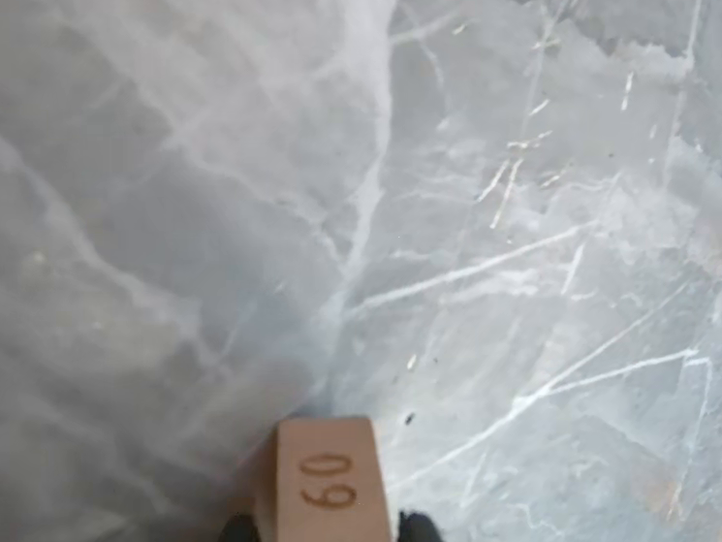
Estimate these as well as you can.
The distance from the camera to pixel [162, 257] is eight centimetres.
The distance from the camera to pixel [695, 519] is twenty-eight centimetres.
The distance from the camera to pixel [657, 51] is fourteen centimetres.
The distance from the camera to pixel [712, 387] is twenty-four centimetres.
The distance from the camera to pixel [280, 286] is nine centimetres.
